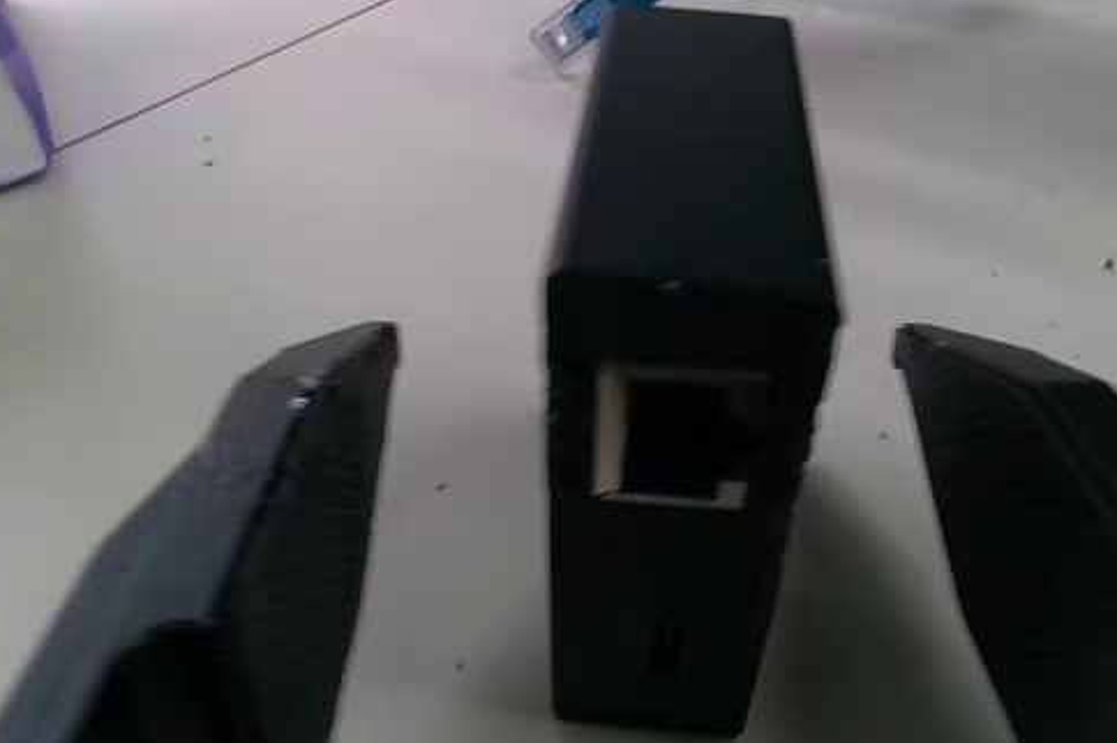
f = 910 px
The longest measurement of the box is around 8.2 centimeters.
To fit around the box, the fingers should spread 2.2 centimeters.
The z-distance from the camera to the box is 7.2 centimeters.
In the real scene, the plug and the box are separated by 14.6 centimeters, point to point.
